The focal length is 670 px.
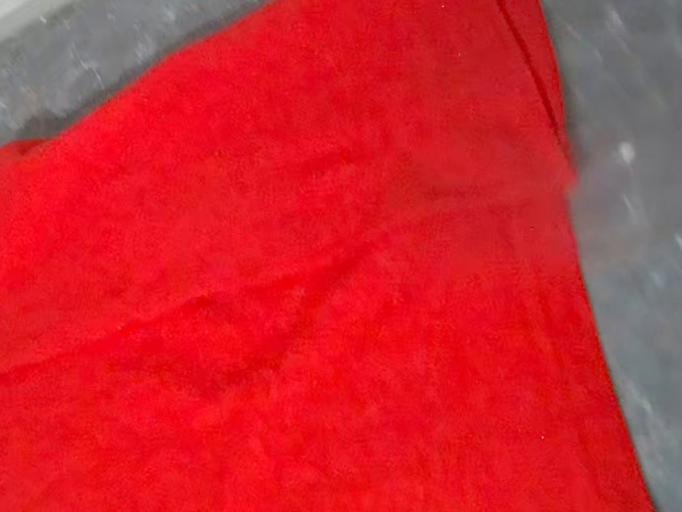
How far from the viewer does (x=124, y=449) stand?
309mm

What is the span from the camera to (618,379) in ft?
0.723

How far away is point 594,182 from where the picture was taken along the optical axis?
0.230 meters

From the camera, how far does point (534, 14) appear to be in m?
0.243

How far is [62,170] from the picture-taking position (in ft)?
1.114

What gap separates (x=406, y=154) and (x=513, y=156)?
1.64 inches

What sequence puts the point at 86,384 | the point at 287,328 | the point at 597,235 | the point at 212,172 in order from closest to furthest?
1. the point at 597,235
2. the point at 287,328
3. the point at 212,172
4. the point at 86,384

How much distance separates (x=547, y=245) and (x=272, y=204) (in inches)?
4.56

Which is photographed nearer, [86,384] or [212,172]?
[212,172]

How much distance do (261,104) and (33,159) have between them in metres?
0.142

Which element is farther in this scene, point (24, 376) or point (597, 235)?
point (24, 376)

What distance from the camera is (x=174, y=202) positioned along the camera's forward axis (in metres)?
0.310

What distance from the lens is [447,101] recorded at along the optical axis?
25.3cm

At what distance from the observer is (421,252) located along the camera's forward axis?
0.252 meters

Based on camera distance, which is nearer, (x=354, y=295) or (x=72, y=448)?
(x=354, y=295)

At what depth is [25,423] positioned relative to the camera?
341mm

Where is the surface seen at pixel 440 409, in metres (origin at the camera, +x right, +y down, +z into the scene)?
(0.035, 0.052, 0.244)

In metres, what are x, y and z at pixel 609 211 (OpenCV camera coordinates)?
(0.089, -0.014, 0.227)

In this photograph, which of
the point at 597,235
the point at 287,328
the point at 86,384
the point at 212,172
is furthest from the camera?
the point at 86,384

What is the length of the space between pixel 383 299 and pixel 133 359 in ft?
0.431

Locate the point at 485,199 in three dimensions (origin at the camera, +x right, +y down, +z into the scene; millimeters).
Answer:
(51, -19, 242)

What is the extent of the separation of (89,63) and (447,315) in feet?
0.774

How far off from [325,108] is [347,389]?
108 millimetres
